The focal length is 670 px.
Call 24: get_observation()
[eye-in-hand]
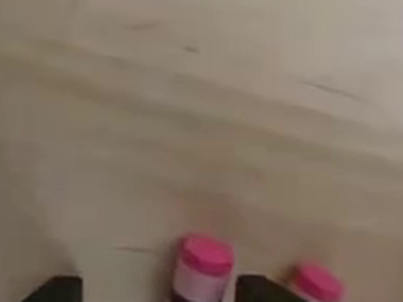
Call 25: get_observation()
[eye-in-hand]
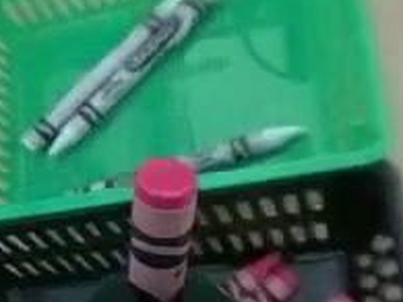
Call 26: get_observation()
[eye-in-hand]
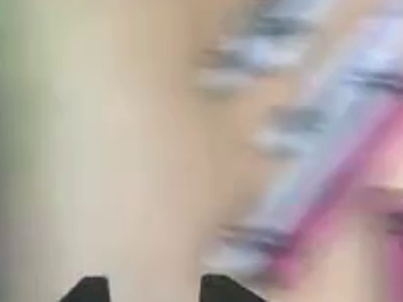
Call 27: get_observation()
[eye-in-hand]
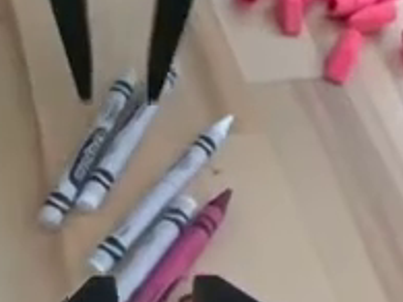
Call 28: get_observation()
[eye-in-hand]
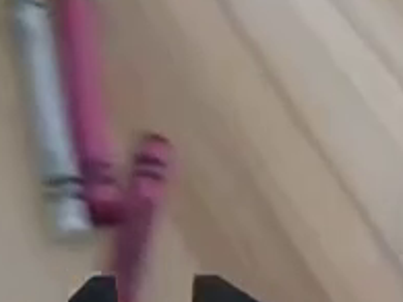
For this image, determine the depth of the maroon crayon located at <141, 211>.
16.9 cm
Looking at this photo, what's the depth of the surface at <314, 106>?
20.5 cm
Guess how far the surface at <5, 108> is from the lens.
17.8 cm
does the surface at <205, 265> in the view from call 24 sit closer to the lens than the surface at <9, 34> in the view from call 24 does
Nope
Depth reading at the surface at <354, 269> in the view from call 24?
12.1 cm
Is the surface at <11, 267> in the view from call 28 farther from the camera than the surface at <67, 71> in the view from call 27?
Nope
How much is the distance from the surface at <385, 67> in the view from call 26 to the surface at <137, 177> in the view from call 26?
8.1 cm
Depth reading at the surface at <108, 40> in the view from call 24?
9.0 cm
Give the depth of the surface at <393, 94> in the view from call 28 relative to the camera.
21.5 cm
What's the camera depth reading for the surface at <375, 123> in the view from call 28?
20.8 cm
